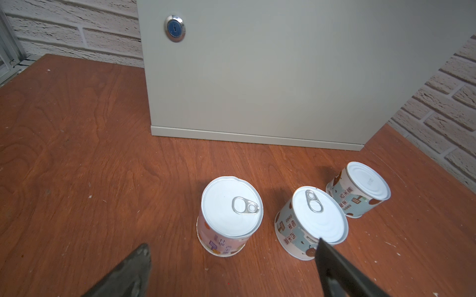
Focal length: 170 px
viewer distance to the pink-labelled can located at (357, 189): 0.272 m.
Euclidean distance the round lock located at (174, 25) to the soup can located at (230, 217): 0.232 m.
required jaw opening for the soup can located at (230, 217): 0.070 m.
